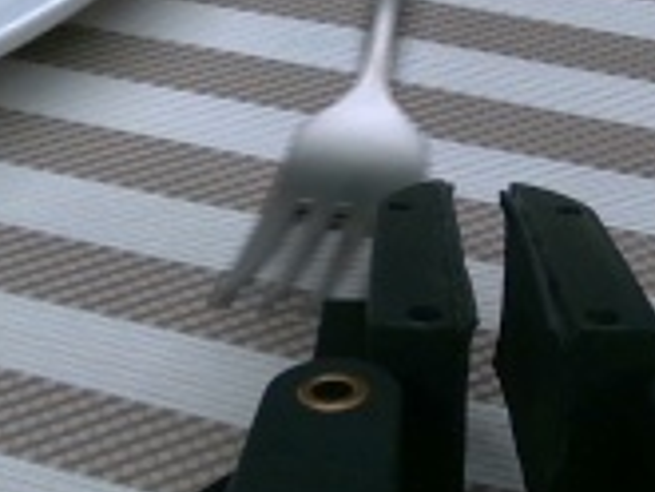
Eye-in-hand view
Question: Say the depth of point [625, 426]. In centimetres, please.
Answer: 7.4 cm

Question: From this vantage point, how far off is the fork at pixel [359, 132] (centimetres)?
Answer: 13.5 cm

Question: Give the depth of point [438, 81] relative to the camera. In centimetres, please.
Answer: 15.4 cm

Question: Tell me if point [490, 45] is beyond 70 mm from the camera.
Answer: yes

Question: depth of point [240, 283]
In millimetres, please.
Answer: 133 mm

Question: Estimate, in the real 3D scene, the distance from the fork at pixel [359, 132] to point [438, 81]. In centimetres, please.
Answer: 2.7 cm

